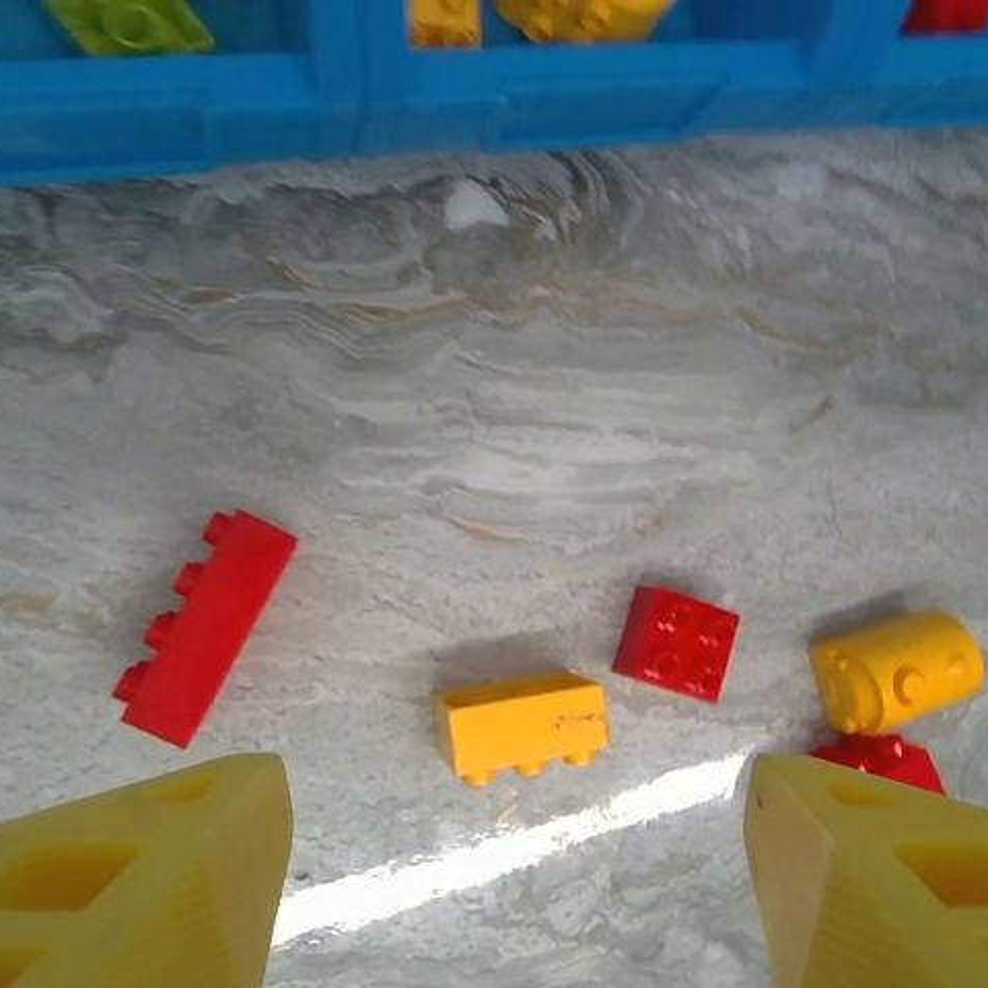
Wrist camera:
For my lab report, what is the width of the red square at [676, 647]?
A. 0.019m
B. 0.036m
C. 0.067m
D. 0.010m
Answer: B.
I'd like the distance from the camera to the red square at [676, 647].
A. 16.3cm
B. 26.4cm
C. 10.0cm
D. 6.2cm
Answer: B.
